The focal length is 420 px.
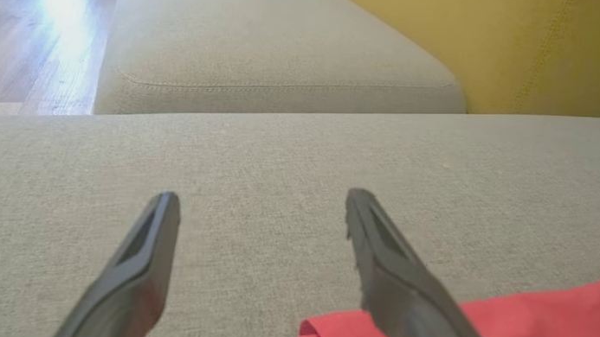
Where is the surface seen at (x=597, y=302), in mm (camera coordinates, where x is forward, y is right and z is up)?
(221, 148, -67)

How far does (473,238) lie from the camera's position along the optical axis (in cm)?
27.8

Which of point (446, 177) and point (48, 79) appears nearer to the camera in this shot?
point (446, 177)

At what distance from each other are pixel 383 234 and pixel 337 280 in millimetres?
150

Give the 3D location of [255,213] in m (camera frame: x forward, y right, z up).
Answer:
(0.269, -0.029, -0.028)

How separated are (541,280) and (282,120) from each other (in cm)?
25.0

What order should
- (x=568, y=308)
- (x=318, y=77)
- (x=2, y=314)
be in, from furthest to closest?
1. (x=318, y=77)
2. (x=568, y=308)
3. (x=2, y=314)

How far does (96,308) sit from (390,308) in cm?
5.3

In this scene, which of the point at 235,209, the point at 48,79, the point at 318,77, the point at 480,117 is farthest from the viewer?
the point at 48,79

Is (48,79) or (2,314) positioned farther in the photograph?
(48,79)

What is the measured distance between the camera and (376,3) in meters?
1.019

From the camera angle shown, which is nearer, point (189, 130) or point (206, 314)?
point (206, 314)

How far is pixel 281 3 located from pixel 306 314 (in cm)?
74.6

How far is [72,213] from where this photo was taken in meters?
0.247

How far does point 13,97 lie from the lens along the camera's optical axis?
111.5 cm

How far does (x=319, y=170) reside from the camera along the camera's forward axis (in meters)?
0.323

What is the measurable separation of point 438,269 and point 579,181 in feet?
0.626

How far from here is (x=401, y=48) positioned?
0.727m

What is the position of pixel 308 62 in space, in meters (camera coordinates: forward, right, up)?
(0.619, 0.011, 0.155)

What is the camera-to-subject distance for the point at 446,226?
283mm

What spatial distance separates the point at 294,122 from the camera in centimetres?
41.1

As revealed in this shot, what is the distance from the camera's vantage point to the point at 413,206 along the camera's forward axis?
0.297 m

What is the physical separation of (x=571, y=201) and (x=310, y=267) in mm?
219
